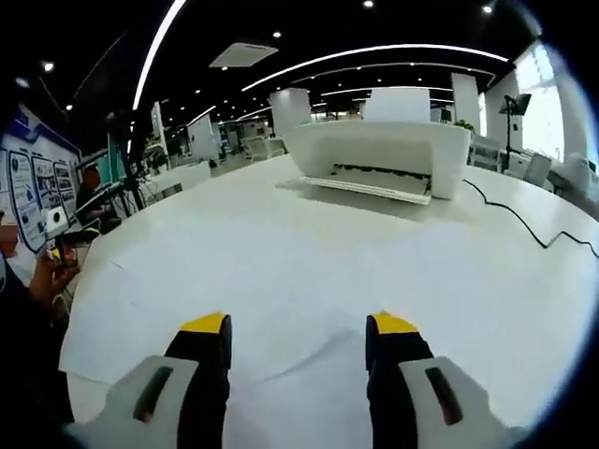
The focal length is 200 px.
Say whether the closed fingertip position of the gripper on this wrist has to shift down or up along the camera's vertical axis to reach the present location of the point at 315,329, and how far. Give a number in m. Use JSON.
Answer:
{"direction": "down", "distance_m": 0.025}

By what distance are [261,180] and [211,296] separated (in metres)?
0.475

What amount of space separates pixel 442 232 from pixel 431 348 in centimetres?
18.1

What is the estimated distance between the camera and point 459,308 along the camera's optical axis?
0.393ft

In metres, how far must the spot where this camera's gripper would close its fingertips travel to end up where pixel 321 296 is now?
0.045

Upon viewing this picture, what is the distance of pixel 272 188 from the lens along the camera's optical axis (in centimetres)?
49.8

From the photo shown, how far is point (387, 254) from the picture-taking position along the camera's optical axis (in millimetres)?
206

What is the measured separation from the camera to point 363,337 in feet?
0.412

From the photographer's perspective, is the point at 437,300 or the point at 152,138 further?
the point at 152,138

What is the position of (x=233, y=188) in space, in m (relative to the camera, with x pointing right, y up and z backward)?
(-0.198, 0.120, -0.572)

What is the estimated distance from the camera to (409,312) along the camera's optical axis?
0.440 feet

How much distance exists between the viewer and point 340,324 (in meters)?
0.141

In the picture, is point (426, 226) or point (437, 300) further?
point (426, 226)

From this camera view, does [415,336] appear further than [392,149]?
No

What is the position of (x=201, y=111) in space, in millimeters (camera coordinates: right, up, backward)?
(-2694, 3232, -4315)

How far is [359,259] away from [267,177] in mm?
501

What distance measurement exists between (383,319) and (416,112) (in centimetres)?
60.9

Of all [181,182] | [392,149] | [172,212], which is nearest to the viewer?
[392,149]

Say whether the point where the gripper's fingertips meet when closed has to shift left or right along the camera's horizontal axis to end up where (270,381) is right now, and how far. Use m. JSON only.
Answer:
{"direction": "left", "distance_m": 0.031}

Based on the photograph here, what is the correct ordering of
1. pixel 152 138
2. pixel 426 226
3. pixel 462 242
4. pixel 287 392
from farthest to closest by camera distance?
1. pixel 152 138
2. pixel 426 226
3. pixel 462 242
4. pixel 287 392

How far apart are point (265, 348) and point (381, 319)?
0.294ft

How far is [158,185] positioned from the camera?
1721 millimetres

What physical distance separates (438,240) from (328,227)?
15.7cm

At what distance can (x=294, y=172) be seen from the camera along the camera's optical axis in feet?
2.066

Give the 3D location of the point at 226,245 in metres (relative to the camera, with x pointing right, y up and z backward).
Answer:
(-0.104, -0.026, -0.274)

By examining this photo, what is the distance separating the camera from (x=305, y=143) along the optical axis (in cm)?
42.2

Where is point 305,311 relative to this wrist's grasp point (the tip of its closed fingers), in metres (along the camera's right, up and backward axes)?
(-0.005, -0.016, -0.030)
